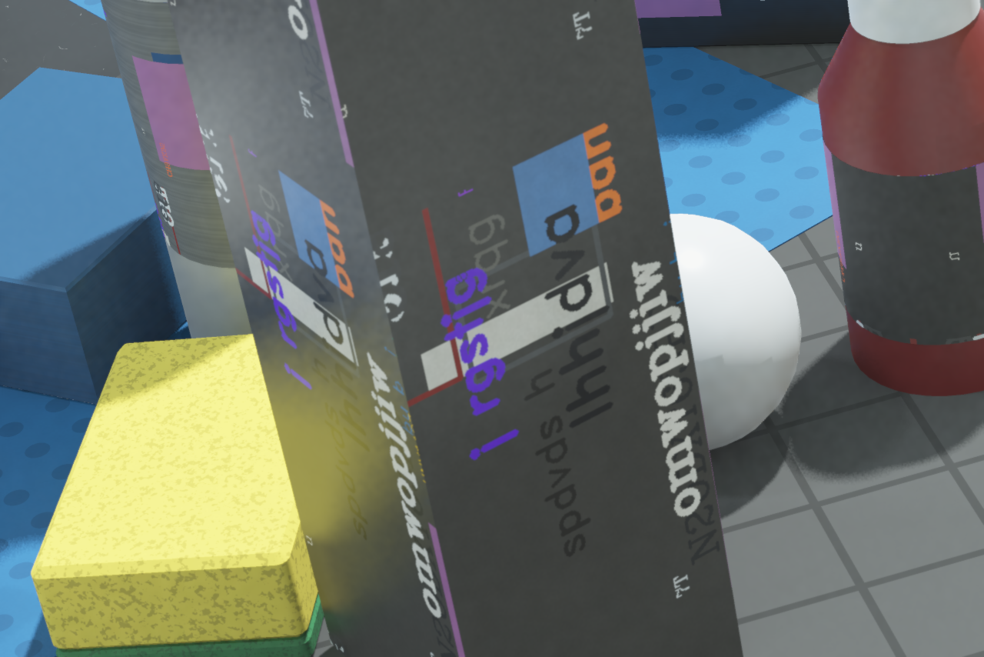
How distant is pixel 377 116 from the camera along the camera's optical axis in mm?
586

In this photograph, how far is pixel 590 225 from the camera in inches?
24.55

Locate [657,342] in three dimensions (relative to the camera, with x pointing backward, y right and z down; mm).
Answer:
(-645, 34, 3)

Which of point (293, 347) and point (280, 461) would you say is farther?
point (280, 461)

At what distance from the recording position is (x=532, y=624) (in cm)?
65.7

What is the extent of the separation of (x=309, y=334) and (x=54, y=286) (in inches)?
6.94

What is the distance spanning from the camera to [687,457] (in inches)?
26.08

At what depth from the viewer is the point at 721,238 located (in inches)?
29.12

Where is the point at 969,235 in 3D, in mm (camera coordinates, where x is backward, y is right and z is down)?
(-740, 111, -22)

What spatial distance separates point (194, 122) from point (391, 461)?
6.35 inches

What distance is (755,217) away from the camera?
84.7 cm

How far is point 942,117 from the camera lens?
2.378ft

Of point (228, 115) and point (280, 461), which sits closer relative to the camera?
point (228, 115)

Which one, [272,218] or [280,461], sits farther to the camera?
[280,461]

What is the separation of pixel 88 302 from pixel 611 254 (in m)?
0.223

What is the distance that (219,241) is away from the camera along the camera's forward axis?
0.789 meters

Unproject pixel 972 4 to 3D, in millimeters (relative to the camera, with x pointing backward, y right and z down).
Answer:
(-725, 109, -74)

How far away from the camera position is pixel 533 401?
24.94 inches

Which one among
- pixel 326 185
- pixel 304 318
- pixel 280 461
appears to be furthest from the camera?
pixel 280 461

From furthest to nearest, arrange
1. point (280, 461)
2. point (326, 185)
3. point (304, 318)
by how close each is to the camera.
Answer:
point (280, 461), point (304, 318), point (326, 185)

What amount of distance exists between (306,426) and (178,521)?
2.46 inches

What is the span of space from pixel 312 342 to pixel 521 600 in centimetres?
6.8

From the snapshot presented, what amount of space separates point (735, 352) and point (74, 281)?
7.11 inches
